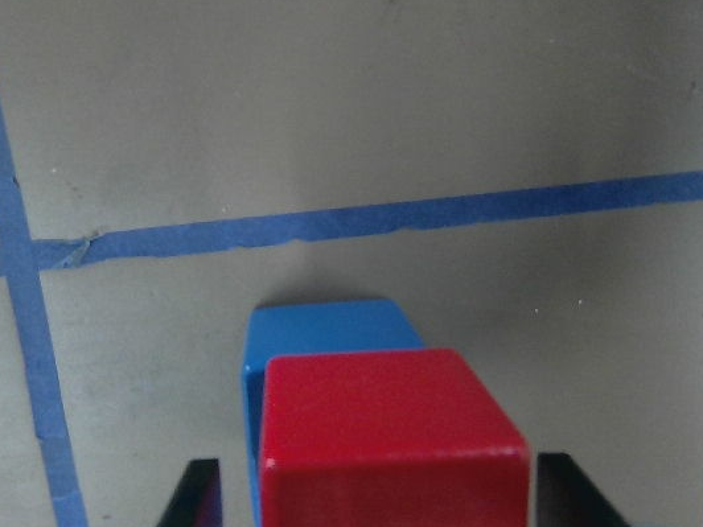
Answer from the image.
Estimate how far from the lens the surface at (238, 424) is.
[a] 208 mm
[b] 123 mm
a
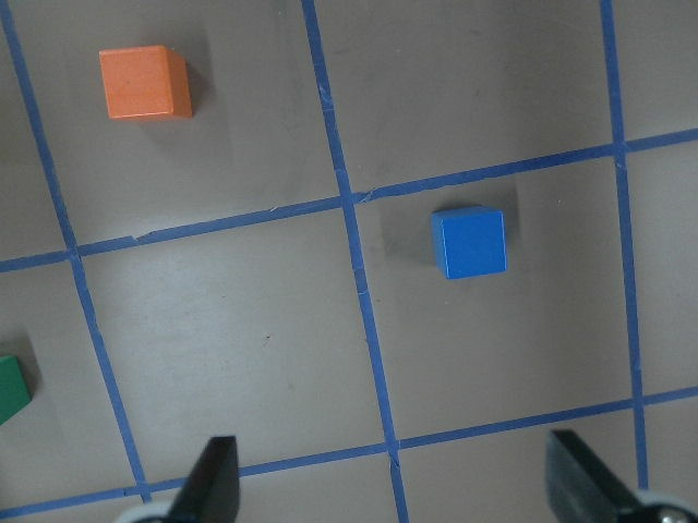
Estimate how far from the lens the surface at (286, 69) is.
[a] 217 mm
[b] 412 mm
b
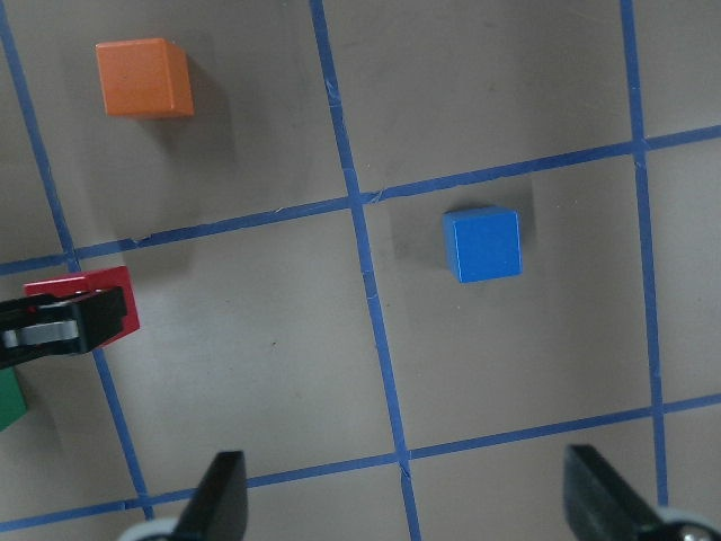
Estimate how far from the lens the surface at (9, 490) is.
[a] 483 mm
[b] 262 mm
a
